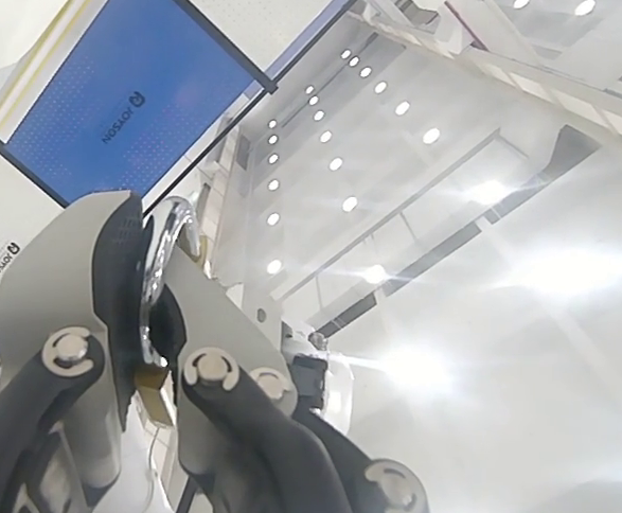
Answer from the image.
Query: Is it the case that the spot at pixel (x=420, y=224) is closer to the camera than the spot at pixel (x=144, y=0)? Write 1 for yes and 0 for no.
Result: 0
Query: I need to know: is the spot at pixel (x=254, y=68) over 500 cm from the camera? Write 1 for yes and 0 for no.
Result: 0
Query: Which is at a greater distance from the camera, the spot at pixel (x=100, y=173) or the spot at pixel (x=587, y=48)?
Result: the spot at pixel (x=587, y=48)
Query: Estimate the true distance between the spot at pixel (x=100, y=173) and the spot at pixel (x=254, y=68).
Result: 124 cm
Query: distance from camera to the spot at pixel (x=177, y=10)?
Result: 284 cm
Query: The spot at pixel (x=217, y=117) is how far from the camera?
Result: 315 cm
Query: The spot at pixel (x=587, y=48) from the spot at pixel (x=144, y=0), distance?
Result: 594 cm
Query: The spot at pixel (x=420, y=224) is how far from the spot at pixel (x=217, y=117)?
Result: 483 cm
